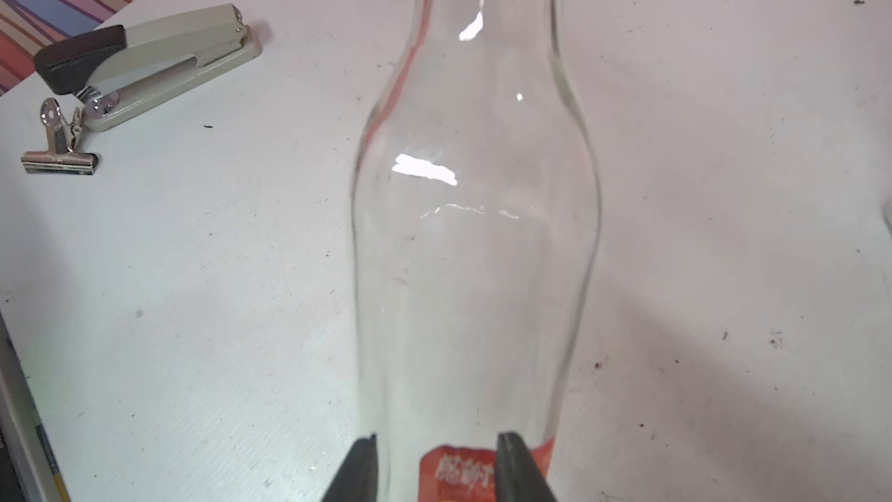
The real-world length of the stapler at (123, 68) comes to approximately 14.1cm.
